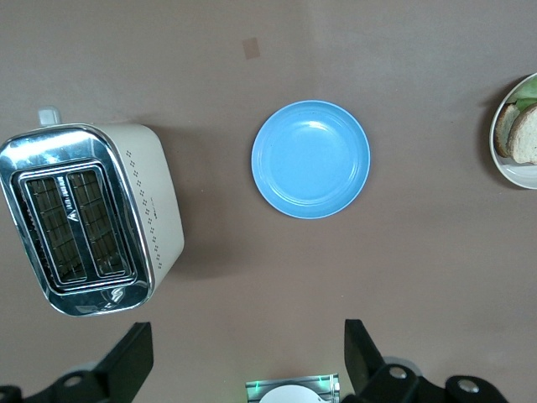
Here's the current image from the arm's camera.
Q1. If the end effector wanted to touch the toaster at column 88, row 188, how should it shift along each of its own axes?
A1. Left: 22.0 centimetres; up: 6.2 centimetres; forward: 24.8 centimetres

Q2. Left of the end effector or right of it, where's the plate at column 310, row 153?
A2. Right

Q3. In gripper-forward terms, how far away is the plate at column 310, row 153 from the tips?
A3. 40.3 centimetres

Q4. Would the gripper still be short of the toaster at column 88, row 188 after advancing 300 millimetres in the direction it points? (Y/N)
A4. N

